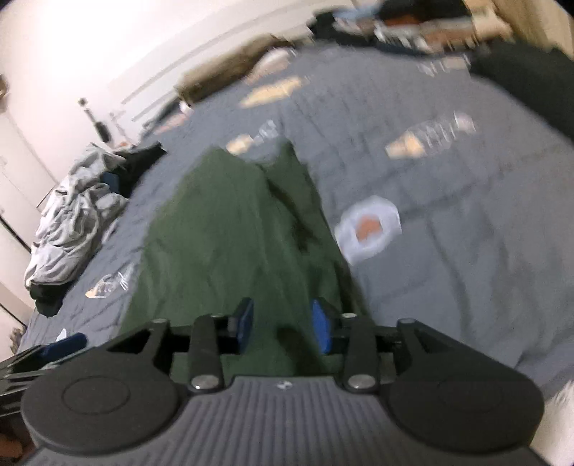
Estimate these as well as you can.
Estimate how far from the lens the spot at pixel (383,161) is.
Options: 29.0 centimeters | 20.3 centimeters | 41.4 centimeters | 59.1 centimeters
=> 29.0 centimeters
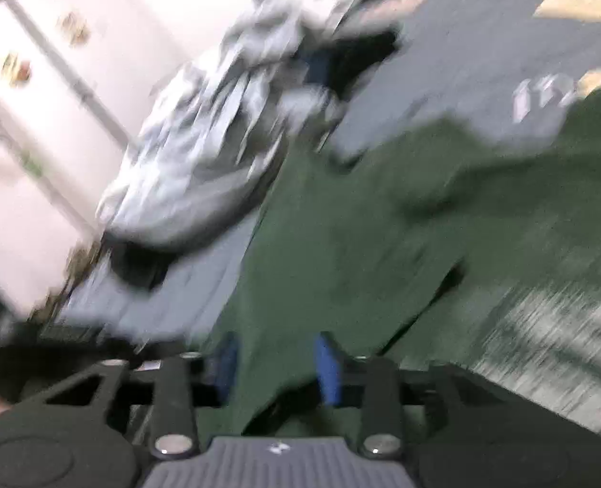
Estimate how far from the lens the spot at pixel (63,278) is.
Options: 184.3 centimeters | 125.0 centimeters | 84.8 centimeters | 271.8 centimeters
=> 184.3 centimeters
